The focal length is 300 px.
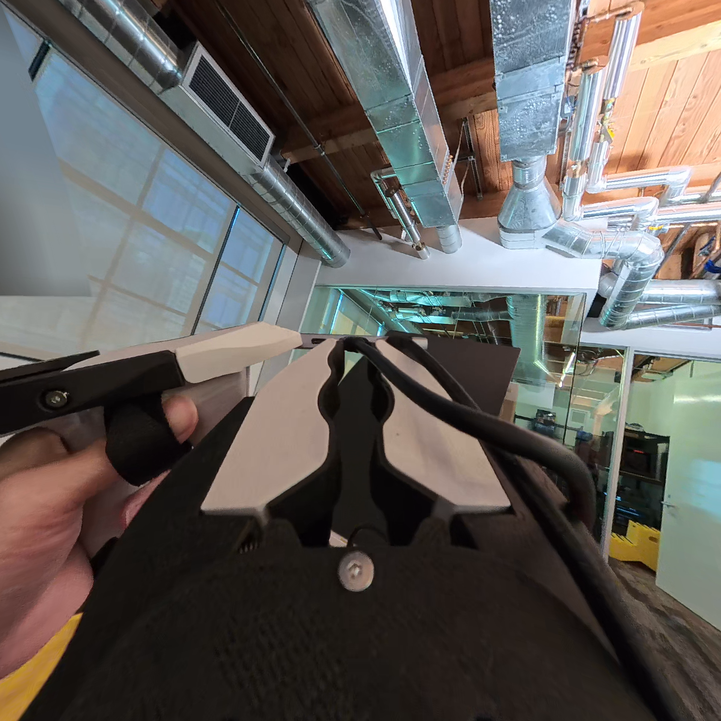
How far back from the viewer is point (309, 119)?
2789 millimetres

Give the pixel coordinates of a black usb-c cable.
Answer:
(448, 409)

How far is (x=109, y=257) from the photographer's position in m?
2.438

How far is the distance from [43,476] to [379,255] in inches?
144.14

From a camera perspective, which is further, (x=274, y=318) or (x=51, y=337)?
(x=274, y=318)

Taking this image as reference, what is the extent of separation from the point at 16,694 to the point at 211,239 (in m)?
3.478

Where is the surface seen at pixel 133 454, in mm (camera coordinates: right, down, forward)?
(-87, 36, 116)

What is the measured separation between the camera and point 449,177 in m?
2.323

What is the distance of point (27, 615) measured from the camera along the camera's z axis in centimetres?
11.4

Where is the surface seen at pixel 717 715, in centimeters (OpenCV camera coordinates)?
(183.4, 182.7, 155.4)

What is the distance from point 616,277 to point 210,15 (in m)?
3.883

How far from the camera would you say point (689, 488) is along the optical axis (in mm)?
3232

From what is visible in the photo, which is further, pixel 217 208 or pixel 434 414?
pixel 217 208

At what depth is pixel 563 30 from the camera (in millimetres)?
1324

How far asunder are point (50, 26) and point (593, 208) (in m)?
3.806

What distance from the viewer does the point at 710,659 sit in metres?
2.097

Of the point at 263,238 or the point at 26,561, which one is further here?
the point at 263,238

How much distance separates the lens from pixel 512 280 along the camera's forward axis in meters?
2.731
